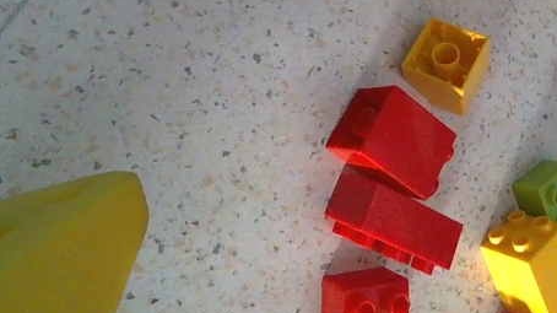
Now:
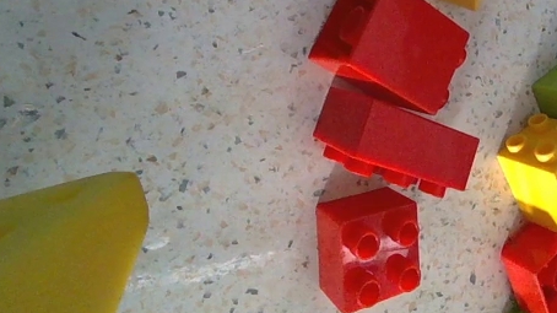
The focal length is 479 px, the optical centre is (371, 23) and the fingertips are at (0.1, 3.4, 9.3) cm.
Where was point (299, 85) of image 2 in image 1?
[317, 169]
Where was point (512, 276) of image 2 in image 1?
out of view
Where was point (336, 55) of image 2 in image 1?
[349, 146]
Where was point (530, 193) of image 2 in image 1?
[509, 283]
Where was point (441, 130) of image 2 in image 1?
[431, 214]
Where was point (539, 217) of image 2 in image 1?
[518, 309]
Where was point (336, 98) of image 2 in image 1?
[346, 183]
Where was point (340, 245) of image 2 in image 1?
[342, 312]
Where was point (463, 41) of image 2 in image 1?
[451, 140]
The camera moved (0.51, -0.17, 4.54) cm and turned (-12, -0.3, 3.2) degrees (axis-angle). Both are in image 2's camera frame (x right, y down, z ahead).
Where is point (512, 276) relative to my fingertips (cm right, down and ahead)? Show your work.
Match in image 1: out of view, so can't triangulate
Estimated depth ~ 21.1 cm
Right of the camera ~ 6.3 cm
Down from the camera ~ 11.3 cm
Offset = (right, down, depth) - fingertips = (6.3, 11.3, 21.1) - (0.1, 3.4, 9.3) = (6.2, 7.9, 11.8) cm
Between the fingers? no
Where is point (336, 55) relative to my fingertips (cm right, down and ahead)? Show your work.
Match in image 1: (349, 146)
Lens distortion: small
Corrected for the turn = (349, 146) rotated by (12, 0.3, -3.2) degrees = (356, 44)
Disparity in x = 356 - 336 = 20 px
Pixels from centre = 356 - 371 = -15 px
Depth = (focal length * move right - pixels from centre * move ahead) / disparity = (479 * 0.51 - (-15) * 4.54) / 20 = (244.29 - (-68.1)) / 20 = 312.39 / 20 = 15.6 cm
Right of the camera = (x - centre x) * depth / focal length = (336 - 371) * 15.6 / 479 = -1.1 cm
Down from the camera = (y - centre y) * depth / focal length = (55 - 23) * 15.6 / 479 = 1.0 cm
Offset = (right, down, depth) - fingertips = (-1.1, 1.0, 15.6) - (0.1, 3.4, 9.3) = (-1.2, -2.4, 6.3) cm
Between the fingers? no
